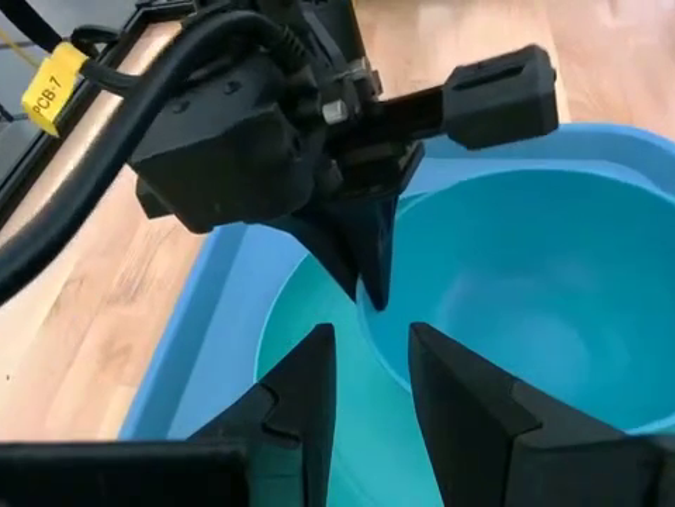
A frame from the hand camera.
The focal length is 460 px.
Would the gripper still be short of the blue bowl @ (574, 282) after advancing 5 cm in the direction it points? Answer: Yep
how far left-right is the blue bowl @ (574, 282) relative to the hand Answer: Estimate: 11.9 cm right.
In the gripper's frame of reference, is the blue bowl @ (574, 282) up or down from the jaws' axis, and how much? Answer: Move 3.7 cm down.
